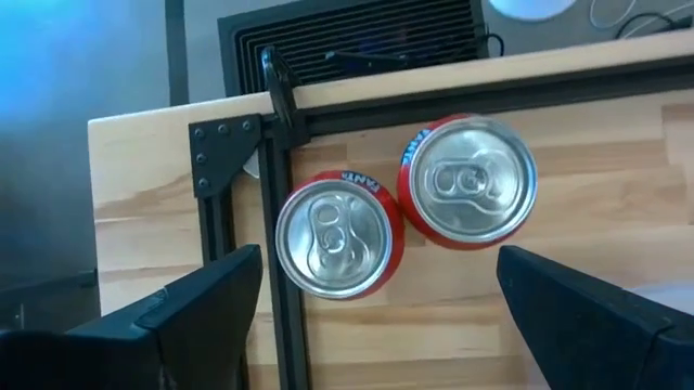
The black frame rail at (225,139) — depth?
about 27.3 centimeters
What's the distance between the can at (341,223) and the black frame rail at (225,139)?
about 15.8 centimeters
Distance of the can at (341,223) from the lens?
about 15.9 centimeters
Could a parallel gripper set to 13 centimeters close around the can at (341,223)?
yes
